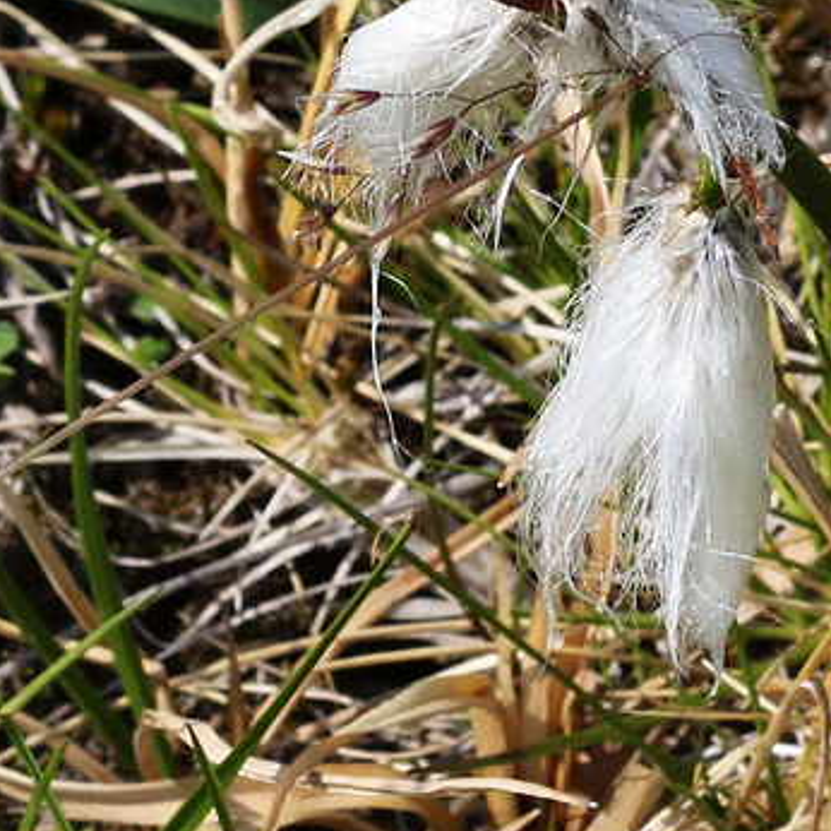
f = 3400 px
Determine the physical width of the white cotton seed head @ <664, 426>. (Unit: millimeters) A rough figure will do.
18
Where along the depth axis is the white cotton seed head @ <664, 426>, counting from the camera (millimeters)? A rough figure will do.
269
What size is the white cotton seed head @ <664, 426> along its longest edge (millimeters)? A rough figure will do.
37
